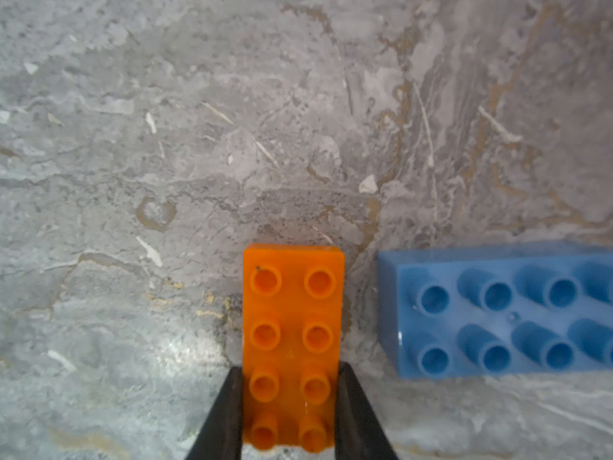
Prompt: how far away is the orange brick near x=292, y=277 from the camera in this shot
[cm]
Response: 8.2 centimetres

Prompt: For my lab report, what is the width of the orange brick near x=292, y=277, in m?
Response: 0.030 metres

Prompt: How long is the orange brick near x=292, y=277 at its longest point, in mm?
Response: 59 millimetres

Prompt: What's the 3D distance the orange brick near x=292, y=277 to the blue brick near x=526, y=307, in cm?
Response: 6.5 centimetres

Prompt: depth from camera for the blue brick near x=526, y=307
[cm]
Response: 7.4 centimetres

